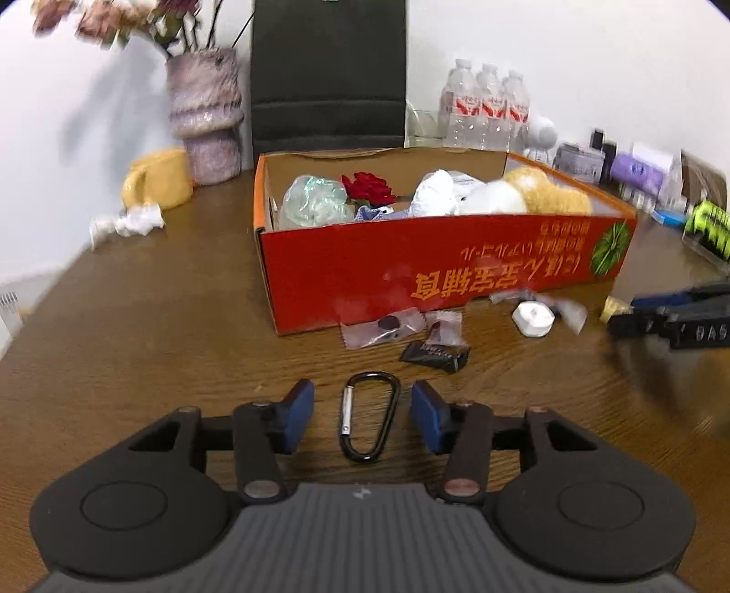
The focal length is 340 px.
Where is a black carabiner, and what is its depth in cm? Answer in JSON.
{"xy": [376, 375], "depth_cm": 18.2}
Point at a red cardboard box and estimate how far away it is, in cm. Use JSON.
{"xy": [356, 273], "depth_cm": 19.4}
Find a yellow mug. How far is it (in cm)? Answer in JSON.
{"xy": [158, 178], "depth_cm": 39.8}
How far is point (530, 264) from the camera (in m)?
0.227
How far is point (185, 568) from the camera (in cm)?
3.4
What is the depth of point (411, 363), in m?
0.192
